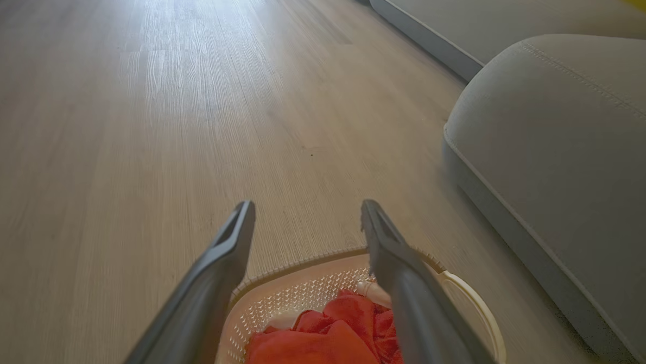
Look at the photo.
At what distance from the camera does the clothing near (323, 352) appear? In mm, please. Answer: About 330mm.
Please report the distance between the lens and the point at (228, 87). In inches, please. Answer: It's 33.1in away.
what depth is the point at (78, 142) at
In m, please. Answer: Looks like 0.609m.
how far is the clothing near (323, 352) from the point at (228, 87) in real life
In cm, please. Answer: The distance is about 78.8cm.
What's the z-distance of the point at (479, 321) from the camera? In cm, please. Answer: Depth: 30.9cm.
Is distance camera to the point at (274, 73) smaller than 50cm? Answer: no
